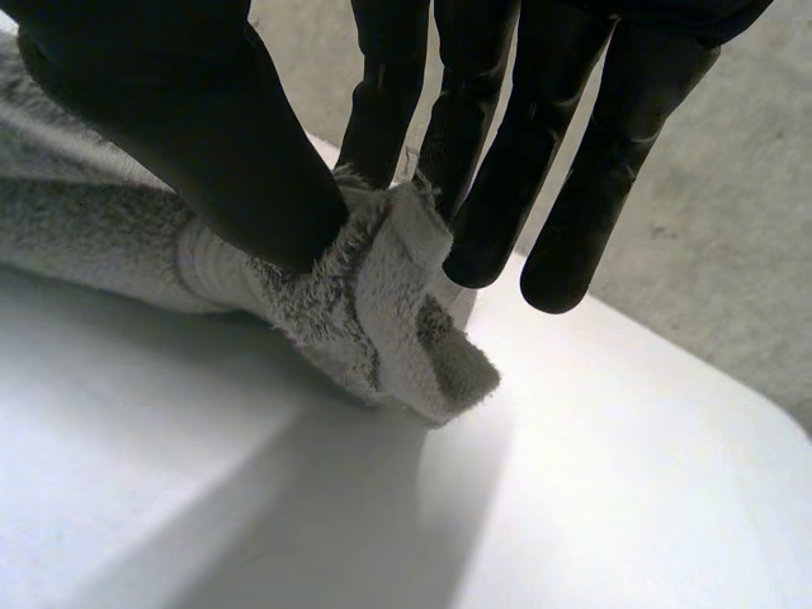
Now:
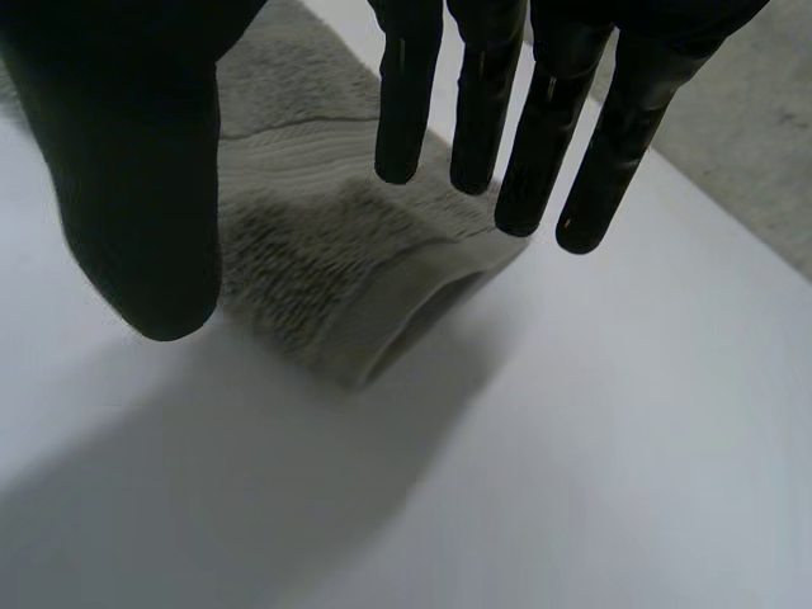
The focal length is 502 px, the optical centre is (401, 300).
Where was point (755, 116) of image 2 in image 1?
[631, 234]
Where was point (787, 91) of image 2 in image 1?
[649, 212]
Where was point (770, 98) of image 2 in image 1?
[639, 219]
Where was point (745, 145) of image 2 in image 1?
[631, 259]
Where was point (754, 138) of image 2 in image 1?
[637, 252]
